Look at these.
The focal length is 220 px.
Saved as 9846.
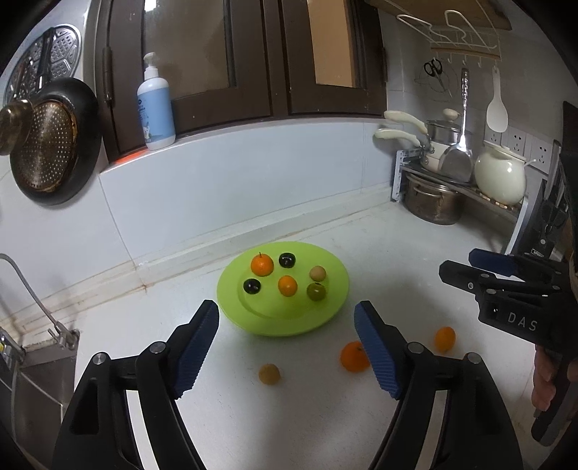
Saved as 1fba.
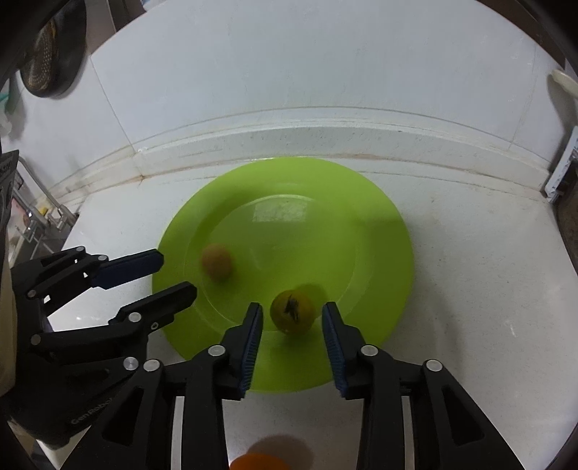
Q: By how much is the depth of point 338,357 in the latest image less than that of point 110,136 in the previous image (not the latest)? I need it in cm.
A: 21.3
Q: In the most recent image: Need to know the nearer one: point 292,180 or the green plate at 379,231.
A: green plate at 379,231
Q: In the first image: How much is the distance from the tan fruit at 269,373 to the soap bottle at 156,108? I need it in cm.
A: 42.2
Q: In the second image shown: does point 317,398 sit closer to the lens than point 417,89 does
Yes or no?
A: Yes
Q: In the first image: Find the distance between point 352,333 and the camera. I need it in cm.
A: 28.4
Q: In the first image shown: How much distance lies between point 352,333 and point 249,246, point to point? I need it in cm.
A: 27.9
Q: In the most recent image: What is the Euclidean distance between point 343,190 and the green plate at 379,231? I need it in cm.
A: 5.4
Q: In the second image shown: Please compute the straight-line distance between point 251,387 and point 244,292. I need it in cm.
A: 7.3
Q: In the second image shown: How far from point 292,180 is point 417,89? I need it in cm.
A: 17.8
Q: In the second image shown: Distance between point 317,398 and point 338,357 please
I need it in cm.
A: 7.7
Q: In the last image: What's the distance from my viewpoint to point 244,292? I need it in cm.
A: 16.6
